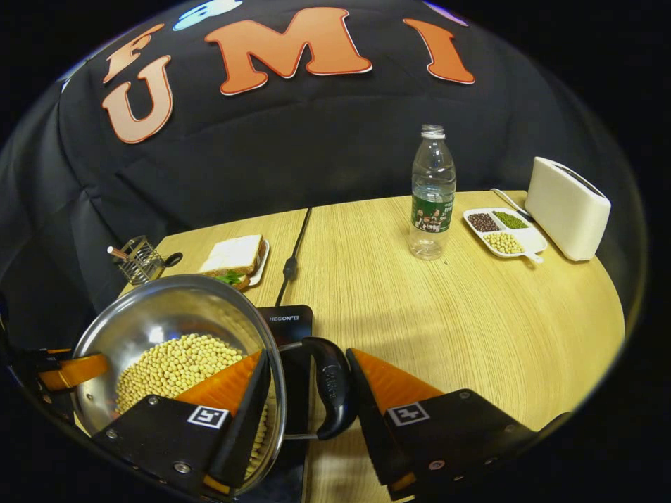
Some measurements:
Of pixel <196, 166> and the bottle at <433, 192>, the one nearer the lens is the bottle at <433, 192>.
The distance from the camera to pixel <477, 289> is 27.8 cm.
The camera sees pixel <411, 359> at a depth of 21.9 cm.
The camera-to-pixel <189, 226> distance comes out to 59.8 cm.
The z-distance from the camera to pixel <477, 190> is 58.4 cm.
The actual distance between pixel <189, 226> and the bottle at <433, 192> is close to 67.2 cm.
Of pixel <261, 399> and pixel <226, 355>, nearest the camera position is pixel <261, 399>.
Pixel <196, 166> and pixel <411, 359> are 64.5 cm apart.
